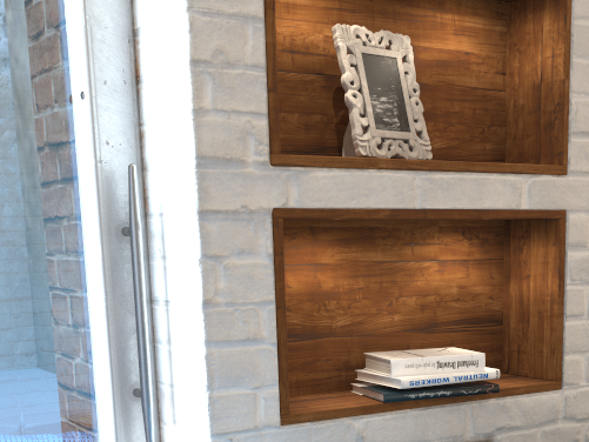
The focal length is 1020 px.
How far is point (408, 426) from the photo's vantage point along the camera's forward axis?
6.31 feet

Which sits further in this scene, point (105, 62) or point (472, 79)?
point (472, 79)

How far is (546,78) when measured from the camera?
7.11ft

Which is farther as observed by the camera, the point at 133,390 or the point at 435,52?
the point at 435,52

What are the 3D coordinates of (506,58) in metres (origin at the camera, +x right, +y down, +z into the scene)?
(0.45, -0.34, 2.28)

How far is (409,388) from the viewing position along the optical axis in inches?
77.0

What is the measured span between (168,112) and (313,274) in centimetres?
43

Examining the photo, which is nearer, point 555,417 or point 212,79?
point 212,79

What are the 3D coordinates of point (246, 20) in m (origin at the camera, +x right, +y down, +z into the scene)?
(-0.07, -0.31, 1.78)

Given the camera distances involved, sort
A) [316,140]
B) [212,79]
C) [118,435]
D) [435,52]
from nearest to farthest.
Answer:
[212,79]
[118,435]
[316,140]
[435,52]

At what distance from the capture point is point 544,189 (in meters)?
2.10

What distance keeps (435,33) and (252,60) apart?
545 mm

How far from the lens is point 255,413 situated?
1763mm

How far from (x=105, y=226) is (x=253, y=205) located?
28 cm

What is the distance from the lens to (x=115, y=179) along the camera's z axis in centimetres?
188

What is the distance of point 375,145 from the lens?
1962 millimetres

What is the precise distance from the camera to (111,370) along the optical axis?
1859 mm

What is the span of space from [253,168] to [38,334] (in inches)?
19.1

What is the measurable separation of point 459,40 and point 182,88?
2.33 feet

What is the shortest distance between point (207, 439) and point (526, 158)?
0.94 meters

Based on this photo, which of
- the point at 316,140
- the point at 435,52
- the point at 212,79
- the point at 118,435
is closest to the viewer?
the point at 212,79

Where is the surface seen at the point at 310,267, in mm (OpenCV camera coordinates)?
(31, 89, 2025)

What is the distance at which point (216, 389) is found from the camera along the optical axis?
1.73 meters
